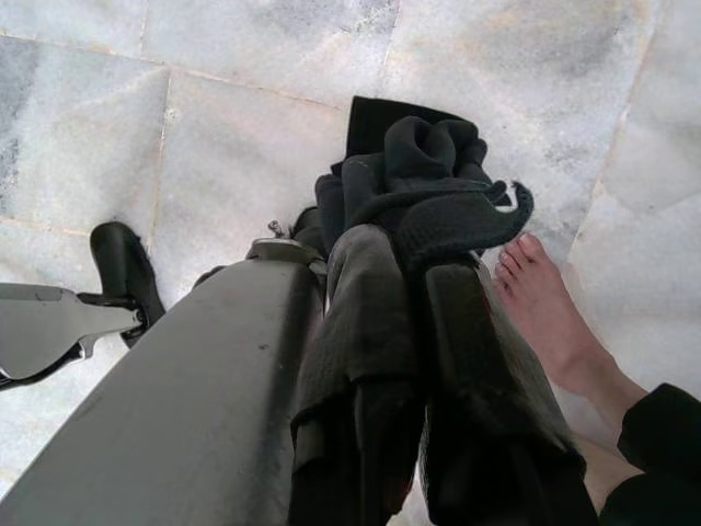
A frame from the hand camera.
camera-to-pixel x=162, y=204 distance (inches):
24.5
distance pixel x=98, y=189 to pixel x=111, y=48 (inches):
7.4
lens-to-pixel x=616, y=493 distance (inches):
15.2
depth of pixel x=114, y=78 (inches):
23.4
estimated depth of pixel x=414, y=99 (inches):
23.4
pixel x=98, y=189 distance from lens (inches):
24.4
